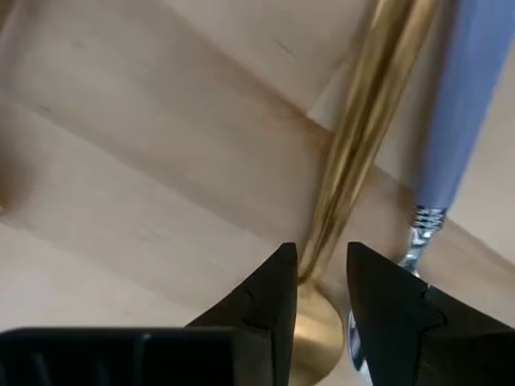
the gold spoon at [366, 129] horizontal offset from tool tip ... Right by 10 millimeters
